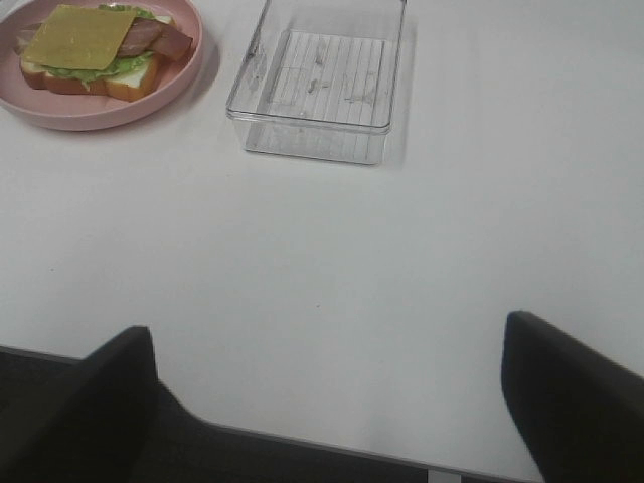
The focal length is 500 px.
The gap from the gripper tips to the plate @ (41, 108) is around 43.7 cm.
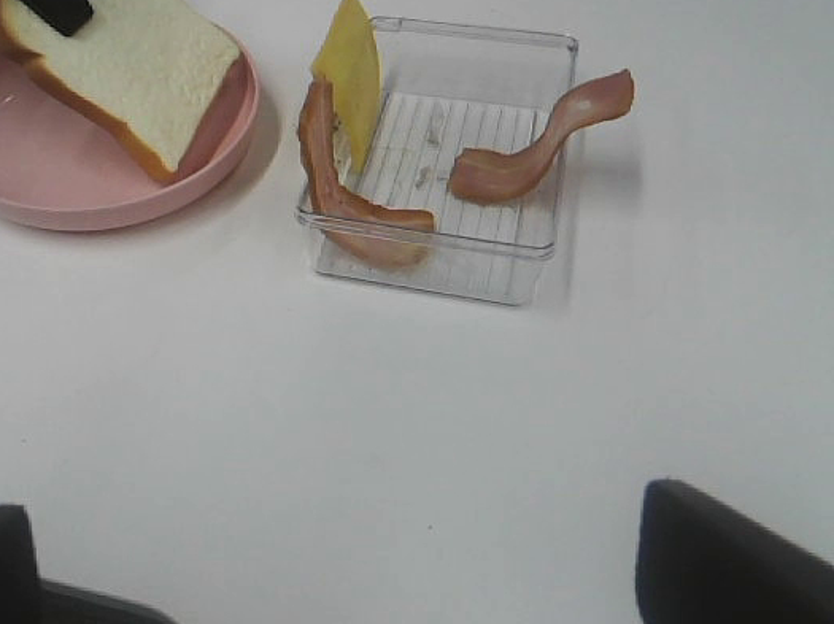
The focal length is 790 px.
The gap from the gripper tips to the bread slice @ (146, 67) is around 40.9 cm.
